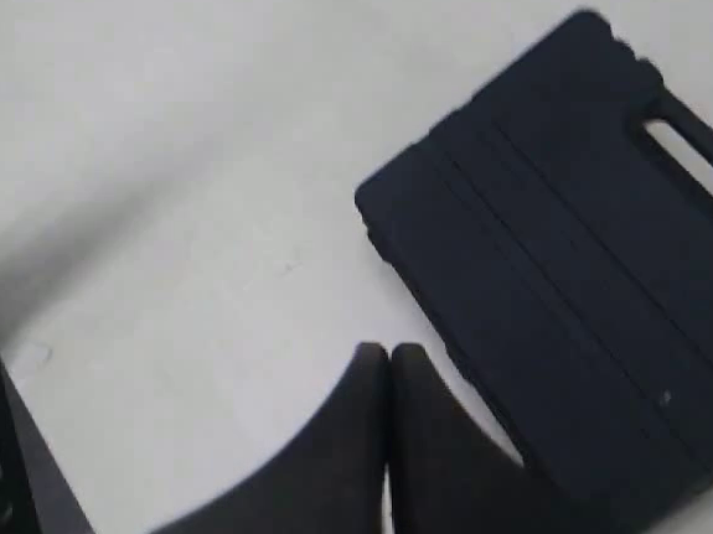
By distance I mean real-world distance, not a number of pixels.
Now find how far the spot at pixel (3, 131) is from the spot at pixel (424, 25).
16.3in
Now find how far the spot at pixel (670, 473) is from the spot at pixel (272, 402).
10.2in
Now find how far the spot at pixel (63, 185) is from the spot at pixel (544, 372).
17.4in
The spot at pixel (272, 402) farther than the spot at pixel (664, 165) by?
2.6in
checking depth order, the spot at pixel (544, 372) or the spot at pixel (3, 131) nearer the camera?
the spot at pixel (544, 372)
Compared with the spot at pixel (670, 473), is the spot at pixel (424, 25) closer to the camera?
no
